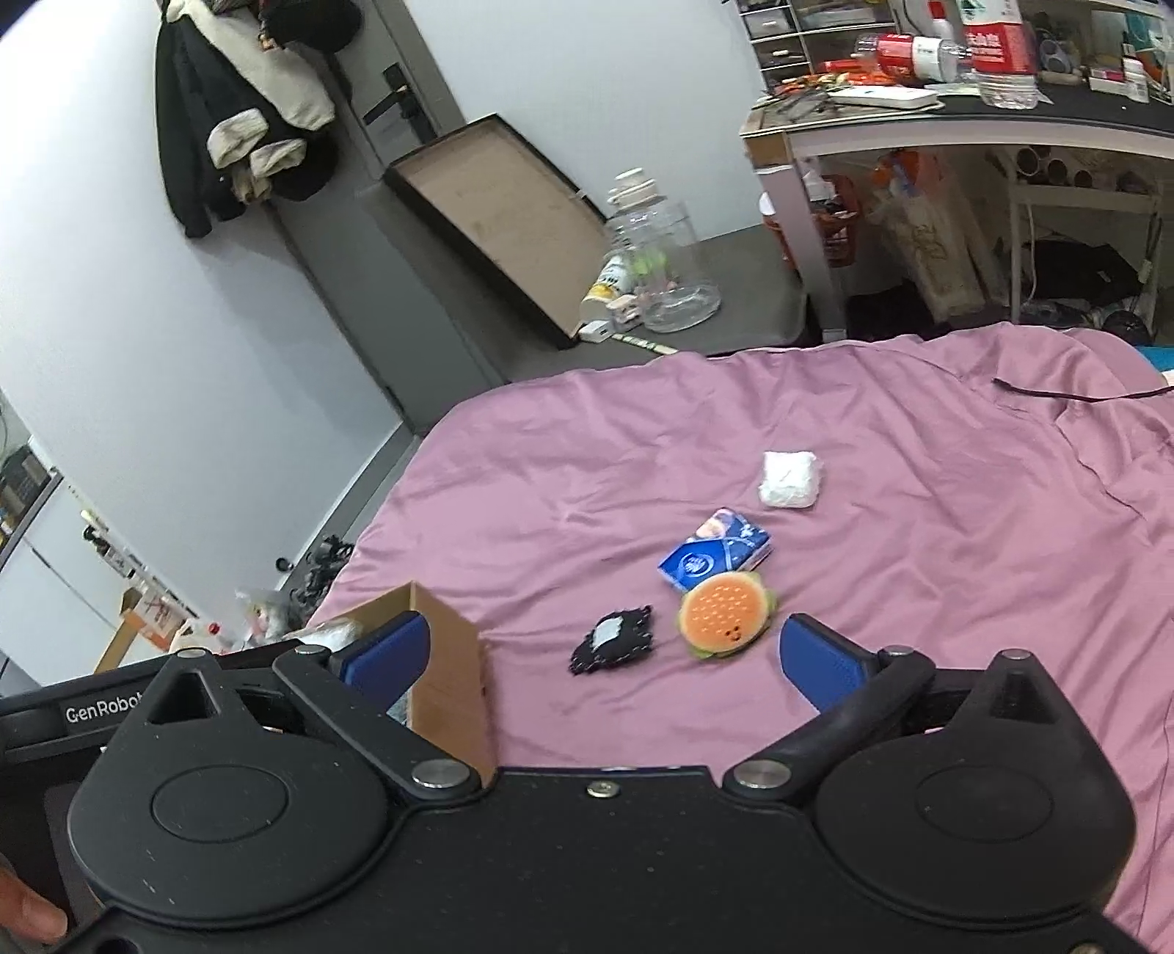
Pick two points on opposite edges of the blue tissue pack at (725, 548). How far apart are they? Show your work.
True size ≈ 7.2 cm
Edge pixels: (681, 590), (752, 523)
Size in the image = √((752 − 681)² + (590 − 523)²) = 98 px
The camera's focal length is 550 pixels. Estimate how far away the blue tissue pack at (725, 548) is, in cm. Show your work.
Distance = focal length × true size / size in the image = 550 × 7.2 / 98 = 40.4 cm
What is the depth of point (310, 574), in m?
1.233
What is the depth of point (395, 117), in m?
0.969
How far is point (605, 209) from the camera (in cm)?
101.0
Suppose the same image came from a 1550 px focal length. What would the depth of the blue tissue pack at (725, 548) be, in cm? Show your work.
Distance = focal length × true size / size in the image = 1550 × 7.2 / 98 = 113.9 cm
